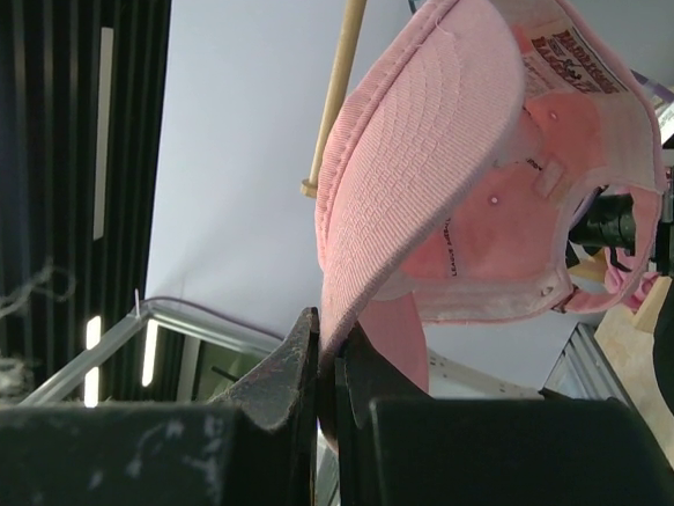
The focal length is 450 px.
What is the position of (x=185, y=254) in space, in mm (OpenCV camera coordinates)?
(-342, 2, 1027)

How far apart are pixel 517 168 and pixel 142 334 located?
152.69 inches

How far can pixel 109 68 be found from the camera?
2301 mm

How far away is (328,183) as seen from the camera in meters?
0.146

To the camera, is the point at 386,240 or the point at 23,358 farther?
the point at 23,358

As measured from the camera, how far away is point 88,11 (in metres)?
2.048

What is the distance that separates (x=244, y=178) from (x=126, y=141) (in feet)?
6.678

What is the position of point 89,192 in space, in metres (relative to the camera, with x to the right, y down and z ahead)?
(-1.340, -0.326, 2.451)

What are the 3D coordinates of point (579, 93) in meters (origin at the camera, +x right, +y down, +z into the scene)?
(0.104, -0.068, 0.190)

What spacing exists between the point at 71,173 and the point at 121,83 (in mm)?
558

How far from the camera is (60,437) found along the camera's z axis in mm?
32

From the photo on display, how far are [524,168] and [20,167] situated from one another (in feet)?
7.559

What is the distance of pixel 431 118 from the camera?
4.71 inches

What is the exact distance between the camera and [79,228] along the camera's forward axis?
246.1 cm

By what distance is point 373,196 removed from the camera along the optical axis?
0.391ft

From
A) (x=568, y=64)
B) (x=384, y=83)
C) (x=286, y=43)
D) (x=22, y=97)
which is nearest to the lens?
(x=384, y=83)

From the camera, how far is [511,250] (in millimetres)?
221

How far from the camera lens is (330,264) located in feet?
0.404

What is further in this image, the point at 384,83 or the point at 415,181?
the point at 384,83

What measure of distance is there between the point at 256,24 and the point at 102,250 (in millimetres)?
2330

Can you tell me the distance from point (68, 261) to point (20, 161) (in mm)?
677

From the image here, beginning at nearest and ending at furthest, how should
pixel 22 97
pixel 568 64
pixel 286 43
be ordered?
pixel 568 64 → pixel 286 43 → pixel 22 97

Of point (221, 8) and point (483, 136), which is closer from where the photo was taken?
point (483, 136)
